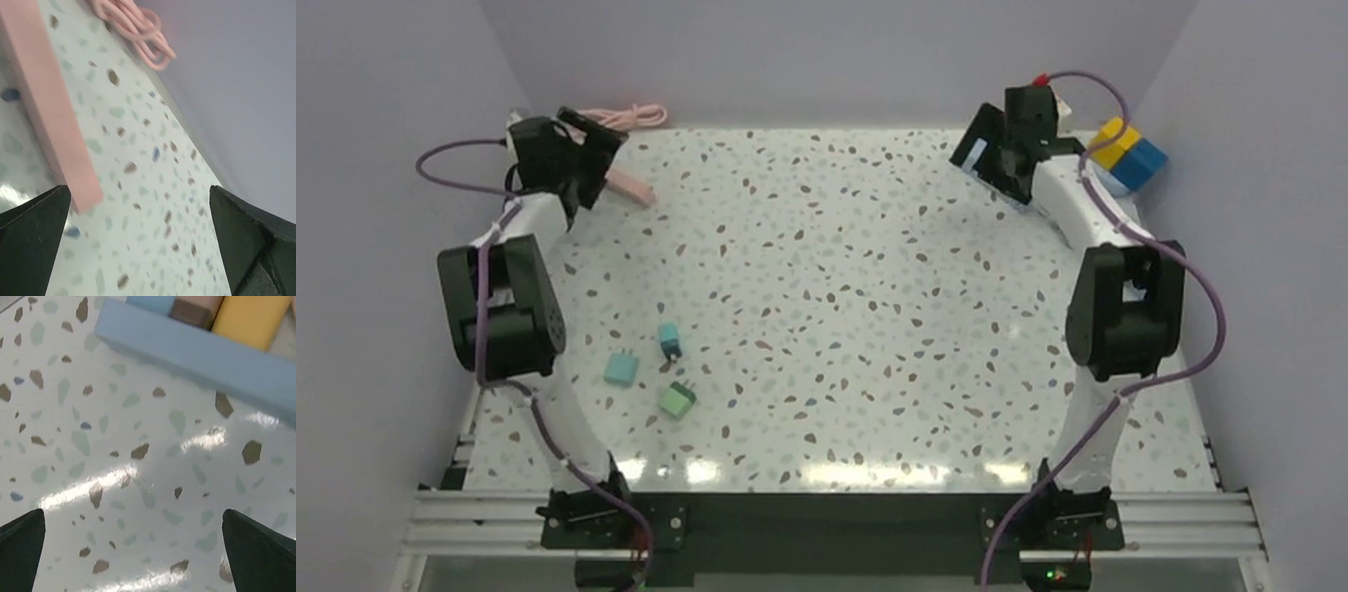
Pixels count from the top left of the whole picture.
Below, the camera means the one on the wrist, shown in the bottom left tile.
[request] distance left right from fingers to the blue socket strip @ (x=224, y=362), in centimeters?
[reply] 5.8 cm right
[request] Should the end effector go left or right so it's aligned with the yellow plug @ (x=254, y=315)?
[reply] right
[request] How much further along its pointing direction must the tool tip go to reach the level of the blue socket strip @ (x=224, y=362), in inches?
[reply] 4.1 in
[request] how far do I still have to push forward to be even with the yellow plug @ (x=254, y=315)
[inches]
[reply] 5.2 in
